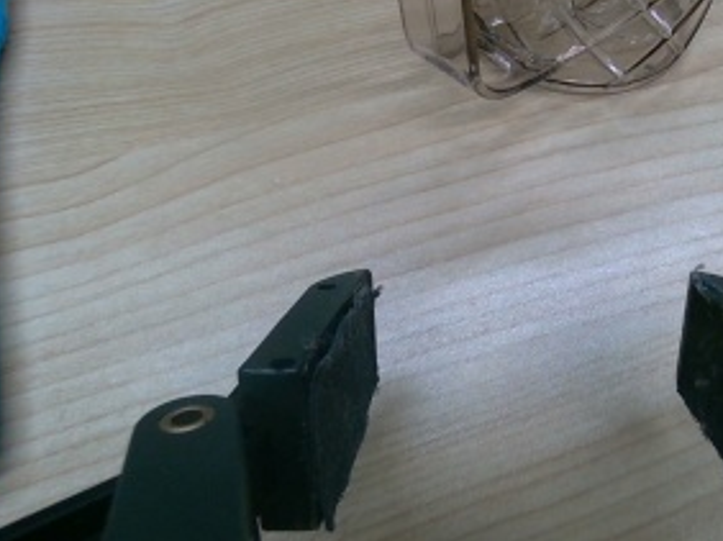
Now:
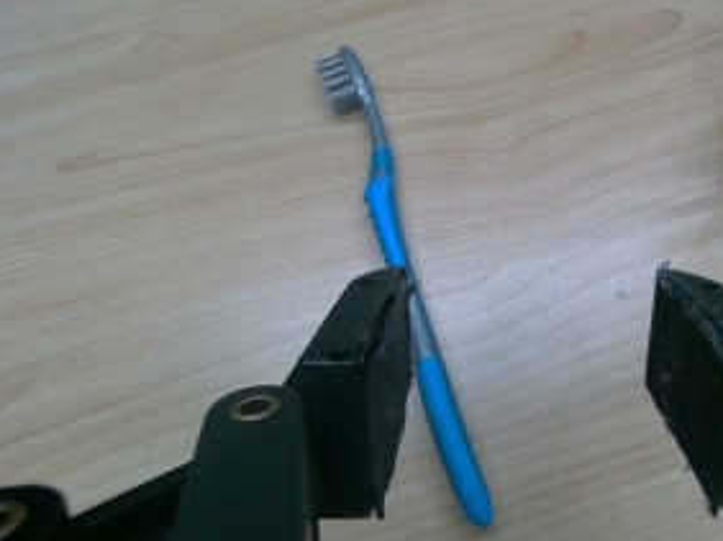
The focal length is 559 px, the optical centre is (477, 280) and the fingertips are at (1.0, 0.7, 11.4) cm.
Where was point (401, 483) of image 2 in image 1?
out of view
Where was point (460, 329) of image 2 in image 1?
[43, 226]
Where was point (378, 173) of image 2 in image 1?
out of view
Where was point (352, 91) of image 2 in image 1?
out of view
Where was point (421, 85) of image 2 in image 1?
out of view
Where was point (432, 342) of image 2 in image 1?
out of view
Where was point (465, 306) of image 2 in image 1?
[60, 198]
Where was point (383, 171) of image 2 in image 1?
out of view
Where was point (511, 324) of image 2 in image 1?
[117, 219]
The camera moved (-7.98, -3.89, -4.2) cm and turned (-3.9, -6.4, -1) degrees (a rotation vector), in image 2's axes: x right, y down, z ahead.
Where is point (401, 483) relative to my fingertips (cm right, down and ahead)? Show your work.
Same point in image 1: out of view, so can't triangulate
Depth by eye ≈ 16.0 cm
Right of the camera = (x - centre x) * depth / focal length = (401 - 477) * 16.0 / 559 = -2.2 cm
Down from the camera = (y - centre y) * depth / focal length = (483 - 280) * 16.0 / 559 = 5.8 cm
Offset = (right, down, depth) - fingertips = (-2.2, 5.8, 16.0) - (1.0, 0.7, 11.4) = (-3.2, 5.1, 4.6) cm
If I closed now, would that point be between the fingertips? no
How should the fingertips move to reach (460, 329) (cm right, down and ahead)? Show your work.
Same point in image 1: (43, 226)
Lens distortion: small
With the camera's turn undone = (43, 226) rotated by (3.9, 6.4, 1) degrees = (133, 186)
Parallax in x = 133 - 460 = -327 px
Pixels from centre = 133 - 477 = -344 px
Depth = (focal length * move right - pixels from centre * move ahead) / parallax = (559 * (-7.98) - (-344) * (-4.2)) / (-327) = (-4460.82 - 1444.8) / (-327) = -5905.62 / (-327) = 18.1 cm
Right of the camera = (x - centre x) * depth / focal length = (460 - 477) * 18.1 / 559 = -0.6 cm
Down from the camera = (y - centre y) * depth / focal length = (329 - 280) * 18.1 / 559 = 1.6 cm
Offset = (right, down, depth) - fingertips = (-0.6, 1.6, 18.1) - (1.0, 0.7, 11.4) = (-1.6, 0.9, 6.7) cm
If I closed now, would that point be between the fingertips? no
